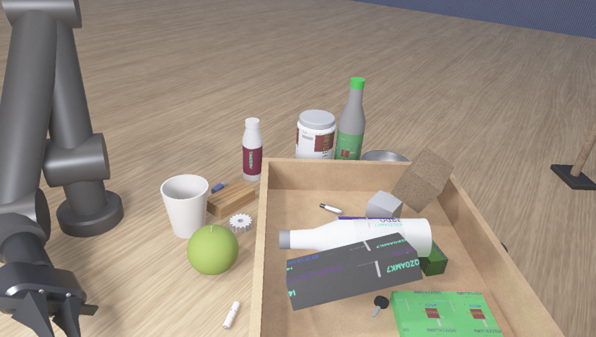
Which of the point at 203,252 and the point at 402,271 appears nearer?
the point at 402,271

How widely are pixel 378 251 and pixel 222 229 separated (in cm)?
25.4

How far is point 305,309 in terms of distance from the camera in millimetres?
612

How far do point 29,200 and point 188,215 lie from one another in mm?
234

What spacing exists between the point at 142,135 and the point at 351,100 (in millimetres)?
571

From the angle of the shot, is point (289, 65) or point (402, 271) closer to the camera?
point (402, 271)

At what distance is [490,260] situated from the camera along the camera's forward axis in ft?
2.180

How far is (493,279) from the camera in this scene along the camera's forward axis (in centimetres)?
65.5

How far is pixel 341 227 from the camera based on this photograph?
61.5cm

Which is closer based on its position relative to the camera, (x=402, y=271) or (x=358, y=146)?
(x=402, y=271)

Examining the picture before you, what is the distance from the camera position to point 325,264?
1.804ft

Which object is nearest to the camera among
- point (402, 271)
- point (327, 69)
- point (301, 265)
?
point (402, 271)

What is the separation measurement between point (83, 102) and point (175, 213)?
23.8 centimetres

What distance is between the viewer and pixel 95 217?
2.367ft

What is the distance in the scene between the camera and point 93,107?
47.47 inches

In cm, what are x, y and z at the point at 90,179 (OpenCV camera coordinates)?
(-35.7, 1.9, 69.0)

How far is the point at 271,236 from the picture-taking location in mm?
752

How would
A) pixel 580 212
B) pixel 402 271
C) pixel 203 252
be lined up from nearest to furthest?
pixel 402 271 → pixel 203 252 → pixel 580 212

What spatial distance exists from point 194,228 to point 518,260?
594 millimetres

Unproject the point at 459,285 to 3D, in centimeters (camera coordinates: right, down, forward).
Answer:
(27.0, 19.6, 67.2)

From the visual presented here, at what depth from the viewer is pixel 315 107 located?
51.36 inches

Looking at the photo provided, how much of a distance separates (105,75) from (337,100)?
2.744 ft

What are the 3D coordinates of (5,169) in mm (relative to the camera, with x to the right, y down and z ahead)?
(-423, 2, 580)
